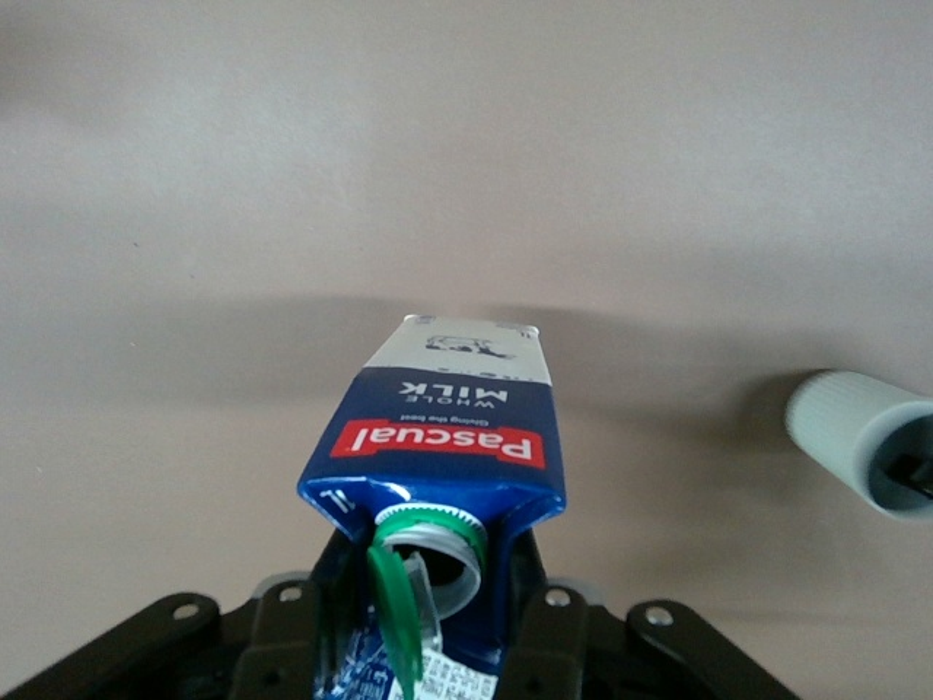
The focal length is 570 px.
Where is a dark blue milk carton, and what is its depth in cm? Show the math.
Location: (435, 458)
Endpoints: (317, 449), (520, 532)
Apparent size = √((520 − 317)² + (532 − 449)²) = 219 px
Real size ≈ 5.9 cm
Distance from the camera = focal length × real size ÷ apparent size = 570 × 5.9 ÷ 219 = 15.4 cm
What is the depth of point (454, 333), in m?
0.263
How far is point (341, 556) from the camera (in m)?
0.137
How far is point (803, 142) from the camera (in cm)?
41.5
